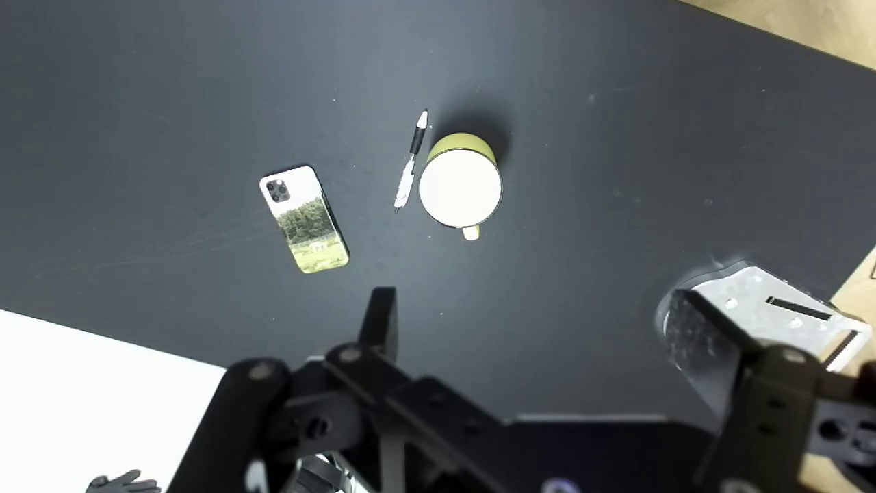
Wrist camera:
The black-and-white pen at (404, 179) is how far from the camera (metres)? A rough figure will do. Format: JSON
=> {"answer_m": 0.65}
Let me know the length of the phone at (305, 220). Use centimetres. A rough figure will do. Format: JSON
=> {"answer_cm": 15}
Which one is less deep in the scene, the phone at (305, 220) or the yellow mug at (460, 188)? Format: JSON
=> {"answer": "yellow mug"}
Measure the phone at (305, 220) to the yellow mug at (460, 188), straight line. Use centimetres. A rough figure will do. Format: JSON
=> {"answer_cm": 24}
